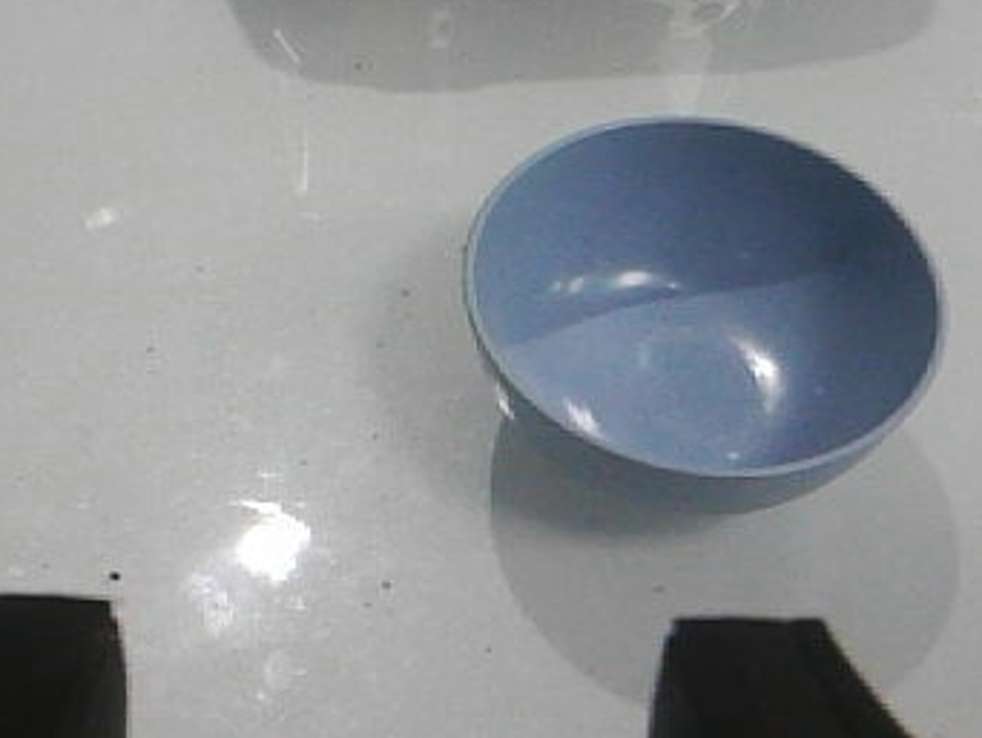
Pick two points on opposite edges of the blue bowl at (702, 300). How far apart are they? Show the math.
Real span ≈ 13.3 cm
Edge pixels: (476, 221), (922, 389)
Span in pixels = √((922 - 476)² + (389 - 221)²) = 477 px
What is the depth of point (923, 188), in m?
0.499
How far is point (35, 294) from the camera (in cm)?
46.9
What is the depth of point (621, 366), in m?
0.446
